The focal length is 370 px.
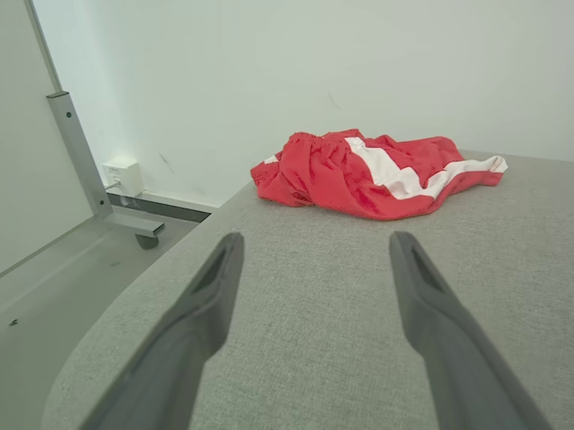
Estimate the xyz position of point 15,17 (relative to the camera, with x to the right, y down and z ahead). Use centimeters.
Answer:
(-51.0, -37.2, 69.5)

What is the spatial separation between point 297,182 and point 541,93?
0.464 meters

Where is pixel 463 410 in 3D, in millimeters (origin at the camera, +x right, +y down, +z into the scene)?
(32, 36, 65)

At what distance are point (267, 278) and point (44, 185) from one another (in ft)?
2.366

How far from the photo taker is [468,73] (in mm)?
586

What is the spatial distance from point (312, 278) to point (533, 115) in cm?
52.2

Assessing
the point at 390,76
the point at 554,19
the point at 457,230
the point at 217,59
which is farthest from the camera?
the point at 217,59

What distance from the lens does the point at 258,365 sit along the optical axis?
0.241 m

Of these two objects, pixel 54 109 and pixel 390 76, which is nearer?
pixel 390 76

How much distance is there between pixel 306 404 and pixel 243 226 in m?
0.196

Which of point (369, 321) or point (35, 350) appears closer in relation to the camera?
point (369, 321)

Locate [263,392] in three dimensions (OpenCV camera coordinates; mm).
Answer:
(-14, 109, 228)

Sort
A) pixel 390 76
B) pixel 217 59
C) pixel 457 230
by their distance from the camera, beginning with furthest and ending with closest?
pixel 217 59
pixel 390 76
pixel 457 230

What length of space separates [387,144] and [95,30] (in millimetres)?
769

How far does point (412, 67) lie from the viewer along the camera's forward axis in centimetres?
61.7

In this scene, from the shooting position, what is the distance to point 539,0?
0.501 m

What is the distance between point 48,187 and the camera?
816mm

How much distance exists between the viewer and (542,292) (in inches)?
9.85

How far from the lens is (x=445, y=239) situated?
1.016ft

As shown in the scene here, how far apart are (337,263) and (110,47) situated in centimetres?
83.1

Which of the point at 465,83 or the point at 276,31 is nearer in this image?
the point at 465,83

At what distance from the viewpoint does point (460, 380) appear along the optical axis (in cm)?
6.8

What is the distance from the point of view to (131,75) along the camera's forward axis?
0.874 meters
